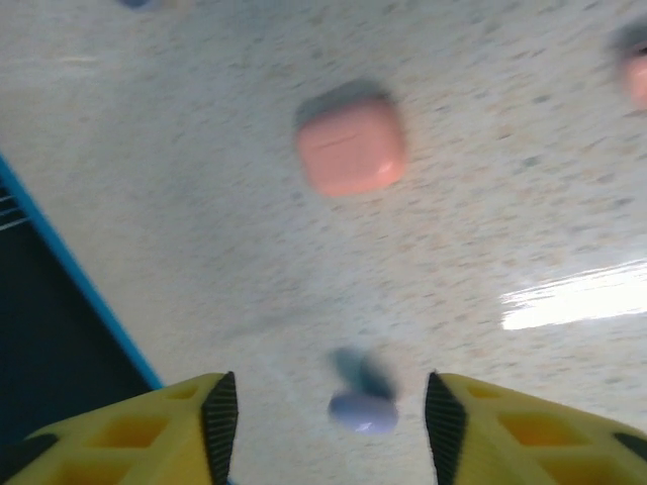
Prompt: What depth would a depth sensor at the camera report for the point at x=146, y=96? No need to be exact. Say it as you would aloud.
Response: twenty-nine centimetres

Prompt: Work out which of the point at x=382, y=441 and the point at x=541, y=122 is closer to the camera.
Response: the point at x=541, y=122

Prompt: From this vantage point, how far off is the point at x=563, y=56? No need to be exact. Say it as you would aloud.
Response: fifteen centimetres

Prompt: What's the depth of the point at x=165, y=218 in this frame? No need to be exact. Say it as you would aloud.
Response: thirty-five centimetres

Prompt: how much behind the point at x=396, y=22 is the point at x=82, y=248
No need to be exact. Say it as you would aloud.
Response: thirty centimetres

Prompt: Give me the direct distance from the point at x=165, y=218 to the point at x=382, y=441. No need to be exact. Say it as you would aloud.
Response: twenty-six centimetres

